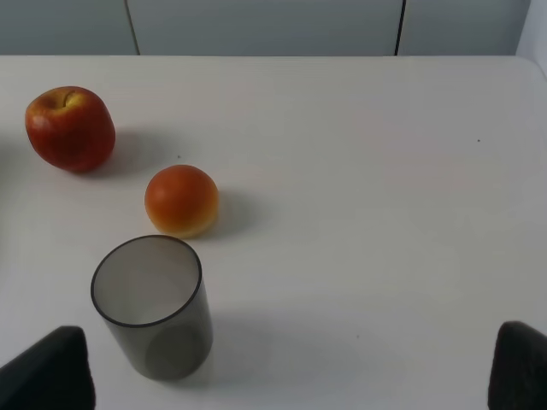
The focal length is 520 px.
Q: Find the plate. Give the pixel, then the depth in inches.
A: not in view
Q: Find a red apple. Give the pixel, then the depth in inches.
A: (71, 128), 18.6 in
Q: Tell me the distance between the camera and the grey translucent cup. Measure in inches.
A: 15.6 in
